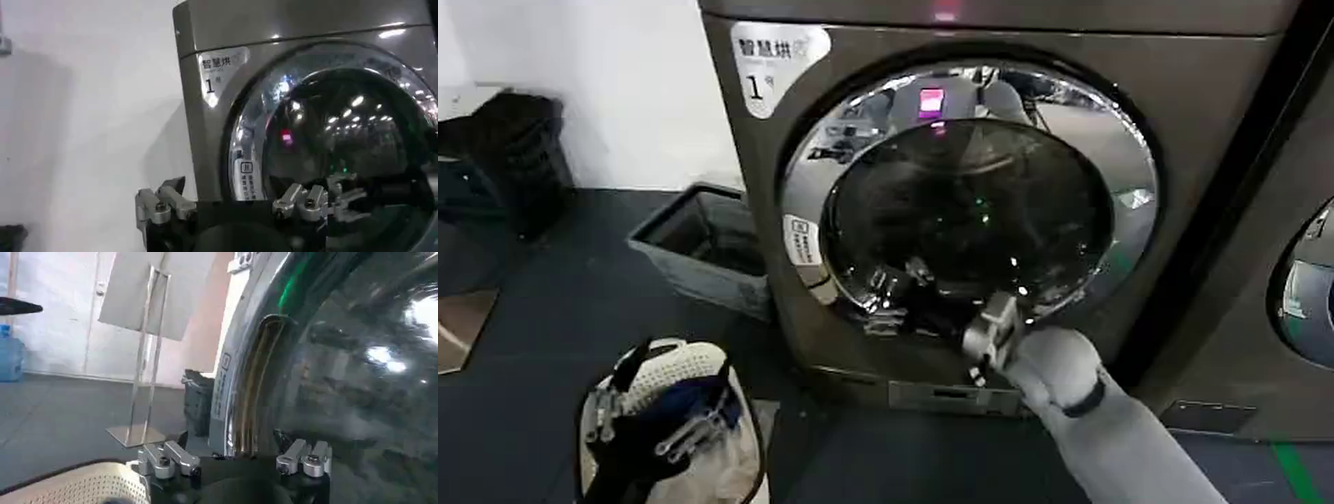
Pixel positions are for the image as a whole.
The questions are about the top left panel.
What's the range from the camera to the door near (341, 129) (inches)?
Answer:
22.8 in
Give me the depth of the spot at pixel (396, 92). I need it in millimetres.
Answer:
529 mm
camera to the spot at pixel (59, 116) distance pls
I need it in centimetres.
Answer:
116.1 cm
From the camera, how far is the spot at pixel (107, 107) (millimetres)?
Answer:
1199 mm
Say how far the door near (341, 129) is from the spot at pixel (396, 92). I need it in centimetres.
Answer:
14.4 cm
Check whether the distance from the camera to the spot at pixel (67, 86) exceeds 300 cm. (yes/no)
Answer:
no
